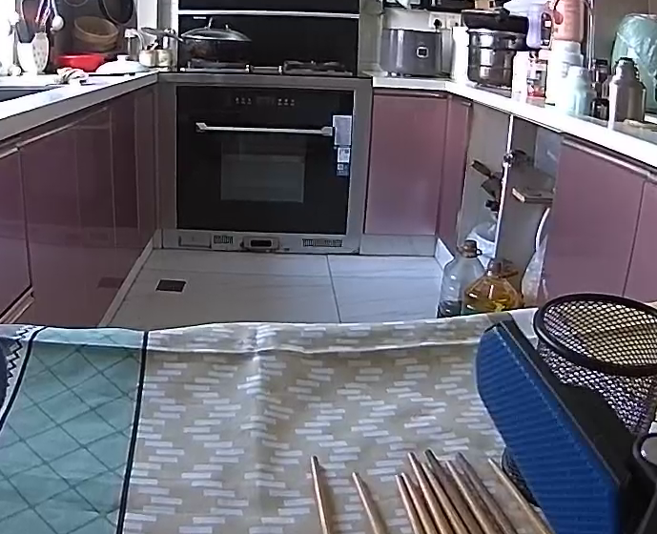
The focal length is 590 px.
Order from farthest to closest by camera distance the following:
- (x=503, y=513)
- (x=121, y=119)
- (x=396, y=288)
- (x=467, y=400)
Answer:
(x=396, y=288), (x=121, y=119), (x=467, y=400), (x=503, y=513)

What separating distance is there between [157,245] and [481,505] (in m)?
2.492

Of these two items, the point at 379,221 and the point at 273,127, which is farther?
the point at 379,221

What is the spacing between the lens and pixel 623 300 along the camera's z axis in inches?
13.05

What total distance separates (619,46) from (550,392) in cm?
196.2

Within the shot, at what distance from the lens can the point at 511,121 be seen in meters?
1.853

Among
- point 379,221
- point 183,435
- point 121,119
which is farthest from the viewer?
point 379,221

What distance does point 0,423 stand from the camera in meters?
0.322

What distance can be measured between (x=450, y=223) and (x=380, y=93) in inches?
25.16

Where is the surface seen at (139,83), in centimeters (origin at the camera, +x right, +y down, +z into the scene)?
(-70.7, -68.5, 205.2)

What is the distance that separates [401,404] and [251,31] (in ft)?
8.599

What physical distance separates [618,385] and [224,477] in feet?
0.705

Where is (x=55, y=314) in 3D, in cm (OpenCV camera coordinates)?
(-66.3, 13.5, 134.0)

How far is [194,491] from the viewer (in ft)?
0.996

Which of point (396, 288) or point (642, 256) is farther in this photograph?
point (396, 288)

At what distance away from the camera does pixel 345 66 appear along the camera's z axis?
2770 millimetres

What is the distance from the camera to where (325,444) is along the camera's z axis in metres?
0.355

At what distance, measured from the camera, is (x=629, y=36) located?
1.610 meters

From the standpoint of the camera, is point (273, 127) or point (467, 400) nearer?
point (467, 400)

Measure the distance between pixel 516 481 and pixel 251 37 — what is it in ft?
8.872

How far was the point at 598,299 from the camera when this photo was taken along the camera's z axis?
0.333 meters

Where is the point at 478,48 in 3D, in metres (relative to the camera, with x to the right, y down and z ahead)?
(0.625, -0.851, 2.198)

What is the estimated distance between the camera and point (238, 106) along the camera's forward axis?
2.424 m
